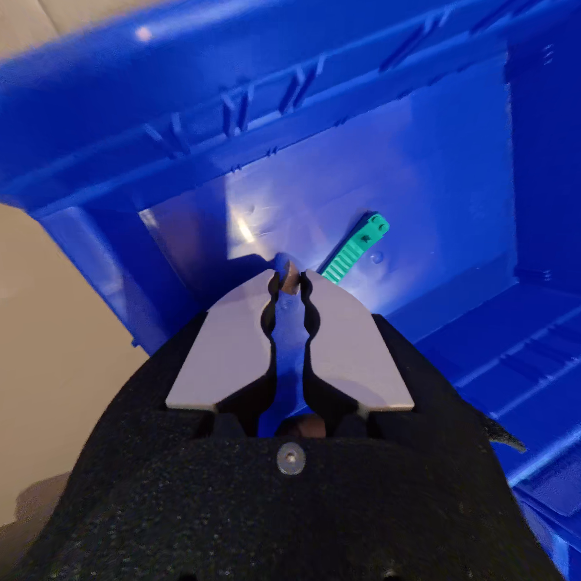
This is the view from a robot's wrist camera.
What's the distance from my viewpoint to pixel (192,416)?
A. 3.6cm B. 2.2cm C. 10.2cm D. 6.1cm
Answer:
D. 6.1cm
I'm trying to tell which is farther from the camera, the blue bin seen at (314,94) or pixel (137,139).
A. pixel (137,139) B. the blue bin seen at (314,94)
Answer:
B. the blue bin seen at (314,94)
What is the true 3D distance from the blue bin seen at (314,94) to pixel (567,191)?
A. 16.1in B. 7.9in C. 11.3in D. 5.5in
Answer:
B. 7.9in
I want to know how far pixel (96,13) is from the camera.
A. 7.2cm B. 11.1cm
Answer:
B. 11.1cm
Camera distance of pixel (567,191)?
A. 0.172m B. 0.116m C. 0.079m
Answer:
A. 0.172m
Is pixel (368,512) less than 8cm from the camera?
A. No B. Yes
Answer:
B. Yes
